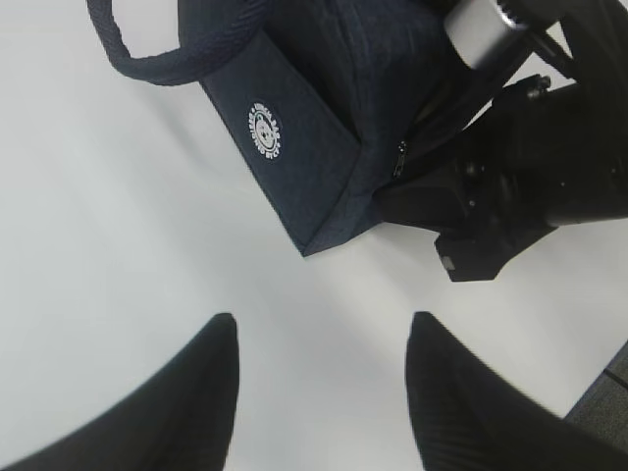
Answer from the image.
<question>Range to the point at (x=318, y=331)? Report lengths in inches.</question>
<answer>12.3 in, roughly.</answer>
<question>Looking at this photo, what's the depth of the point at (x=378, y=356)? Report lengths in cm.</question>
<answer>30.9 cm, roughly.</answer>
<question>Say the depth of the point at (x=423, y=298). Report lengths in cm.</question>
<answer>Around 32.7 cm.</answer>
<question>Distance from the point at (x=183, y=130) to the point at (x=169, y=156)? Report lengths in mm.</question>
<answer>Best guess: 24 mm.</answer>
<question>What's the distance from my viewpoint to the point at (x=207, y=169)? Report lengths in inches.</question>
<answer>About 13.7 in.</answer>
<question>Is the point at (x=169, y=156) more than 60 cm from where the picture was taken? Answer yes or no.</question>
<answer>No</answer>
